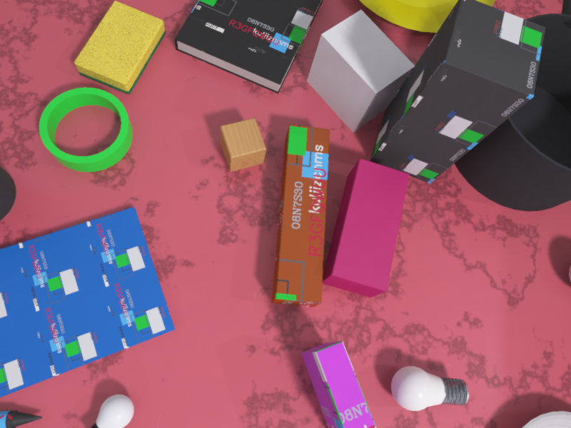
The real-world distance between the sponge located at 120,47 and the block located at 357,70 is approximately 27.3cm.
In this image, the depth of the spot at pixel 238,350 is roughly 46.3cm.
Looking at the box located at 460,90 and the block located at 357,70, what sits nearer the lens is the box.
Between the spot at pixel 317,293 and the sponge located at 120,47, the more distant from the lens is the sponge located at 120,47.
From where the picture was taken, the spot at pixel 376,321 is about 49.1cm away.
Measured from the camera, the spot at pixel 42,117 is 48.5cm away.
Seen from the camera, the spot at pixel 326,416 lies at a depth of 44.2cm.
